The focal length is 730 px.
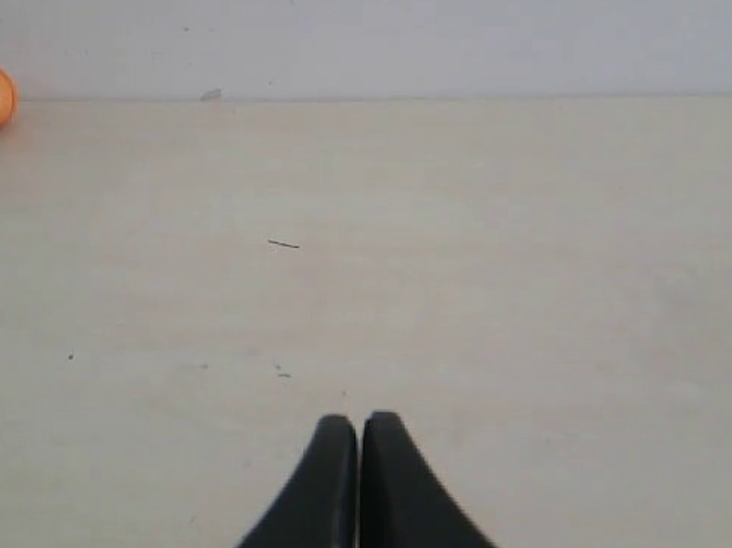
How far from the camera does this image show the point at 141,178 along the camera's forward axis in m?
0.570

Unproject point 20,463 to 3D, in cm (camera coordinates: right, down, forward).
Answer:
(-16.3, 8.9, 34.9)

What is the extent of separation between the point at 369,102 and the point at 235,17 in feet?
0.454

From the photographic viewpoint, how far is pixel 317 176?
56.4 cm

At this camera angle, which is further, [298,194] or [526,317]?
[298,194]

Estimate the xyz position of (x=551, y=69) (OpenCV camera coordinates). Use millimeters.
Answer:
(162, -179, 646)

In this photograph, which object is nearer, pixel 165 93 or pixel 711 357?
pixel 711 357

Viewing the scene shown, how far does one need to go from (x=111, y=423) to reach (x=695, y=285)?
335mm

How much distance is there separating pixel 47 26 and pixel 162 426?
457 mm

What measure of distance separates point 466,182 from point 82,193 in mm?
288

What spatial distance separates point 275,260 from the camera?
1.559ft

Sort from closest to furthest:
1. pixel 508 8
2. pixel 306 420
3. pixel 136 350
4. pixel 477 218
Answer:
pixel 306 420 < pixel 136 350 < pixel 477 218 < pixel 508 8

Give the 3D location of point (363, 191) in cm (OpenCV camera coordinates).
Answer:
(-0.2, -6.1, 54.3)

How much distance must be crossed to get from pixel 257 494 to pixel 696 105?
0.518 metres

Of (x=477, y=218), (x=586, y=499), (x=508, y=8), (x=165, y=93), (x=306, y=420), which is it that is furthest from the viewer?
(x=165, y=93)

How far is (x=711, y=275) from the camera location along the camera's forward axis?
1.463 ft

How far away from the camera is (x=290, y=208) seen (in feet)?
1.730

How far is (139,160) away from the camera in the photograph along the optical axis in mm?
595

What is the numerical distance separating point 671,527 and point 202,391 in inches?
9.00

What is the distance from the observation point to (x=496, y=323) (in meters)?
0.418

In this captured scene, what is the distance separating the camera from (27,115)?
67.4 centimetres

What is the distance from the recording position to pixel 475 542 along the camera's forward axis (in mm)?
81

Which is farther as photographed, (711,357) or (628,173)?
(628,173)
